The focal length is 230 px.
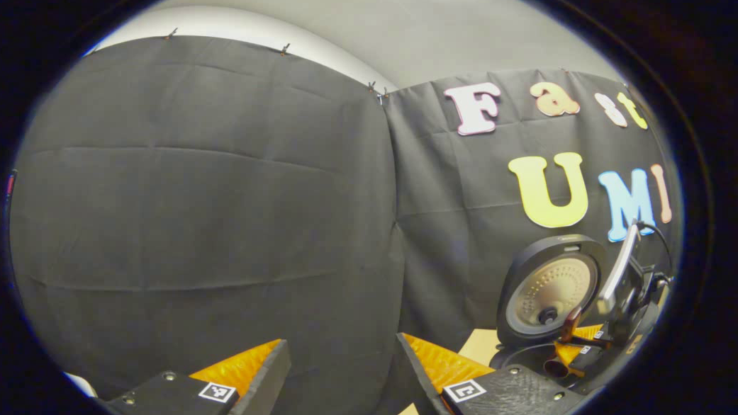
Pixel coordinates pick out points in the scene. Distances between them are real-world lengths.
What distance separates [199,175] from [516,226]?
1.096 metres

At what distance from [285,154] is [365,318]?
0.752 m

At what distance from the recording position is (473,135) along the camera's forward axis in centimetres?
94.1

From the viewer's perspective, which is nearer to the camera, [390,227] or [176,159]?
[176,159]

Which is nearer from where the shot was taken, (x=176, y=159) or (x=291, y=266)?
(x=176, y=159)

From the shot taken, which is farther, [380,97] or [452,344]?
[380,97]

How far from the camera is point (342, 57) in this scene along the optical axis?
80.22 inches

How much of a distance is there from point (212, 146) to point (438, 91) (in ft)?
3.822

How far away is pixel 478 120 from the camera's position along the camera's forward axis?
942 millimetres

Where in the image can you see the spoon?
[568,322]

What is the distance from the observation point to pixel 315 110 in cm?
86.9

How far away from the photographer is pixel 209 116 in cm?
51.3

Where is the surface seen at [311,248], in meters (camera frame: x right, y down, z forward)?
(-0.184, 0.149, 0.699)

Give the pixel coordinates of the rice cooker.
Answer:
[547,291]

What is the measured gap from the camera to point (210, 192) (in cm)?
49.2

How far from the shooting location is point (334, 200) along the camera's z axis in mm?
828

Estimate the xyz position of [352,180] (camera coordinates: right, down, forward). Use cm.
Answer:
(-6.6, -12.8, 92.4)

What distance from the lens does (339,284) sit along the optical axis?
740 mm

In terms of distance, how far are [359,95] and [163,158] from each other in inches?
42.45
